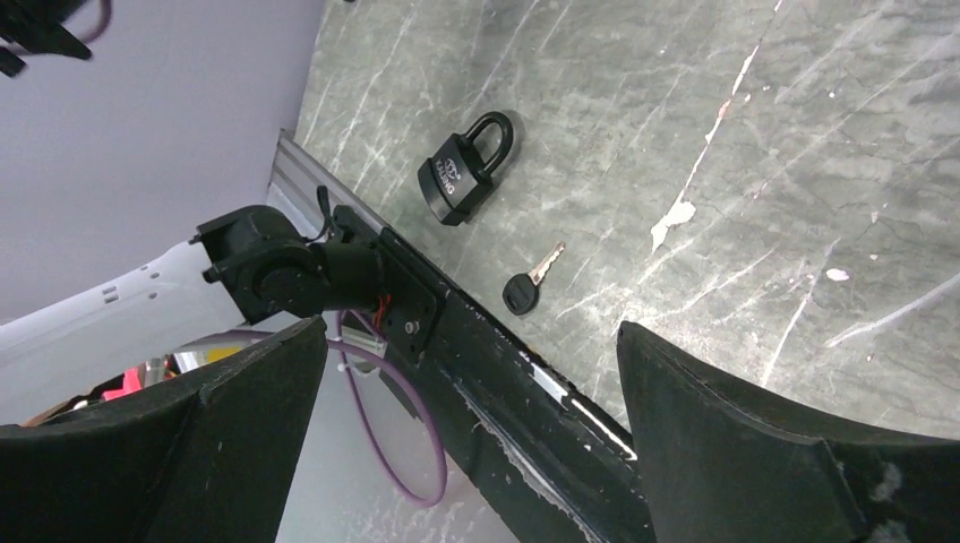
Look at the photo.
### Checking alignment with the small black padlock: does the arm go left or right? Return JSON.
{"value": "left"}

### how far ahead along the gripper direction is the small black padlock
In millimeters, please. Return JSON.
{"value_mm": 210}

